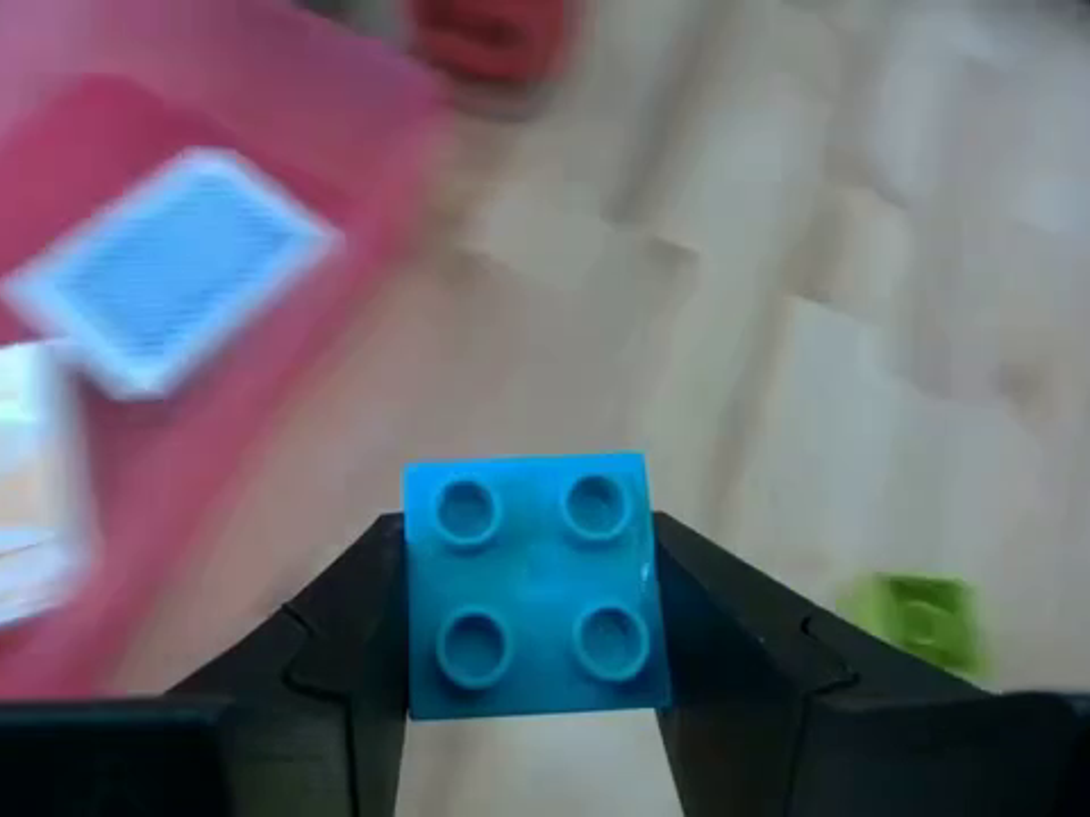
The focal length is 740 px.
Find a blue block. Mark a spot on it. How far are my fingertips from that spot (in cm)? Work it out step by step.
Where the fingertips would meet: pixel (528, 544), depth ≈ 11.0 cm
Blue block: pixel (532, 584), depth ≈ 9.0 cm
Ahead = object depth − fingertip depth = 9.0 − 11.0 = -2.0 cm
Right of the fingertips ≈ -0.1 cm
Down from the fingertips ≈ 0.2 cm
Straight-line distance = √(ahead² + right² + down²) = √((-2.0)² + (-0.1)² + 0.2²) = 2.0 cm
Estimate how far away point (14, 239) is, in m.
0.278
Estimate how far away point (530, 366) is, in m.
0.277
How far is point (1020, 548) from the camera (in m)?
0.264
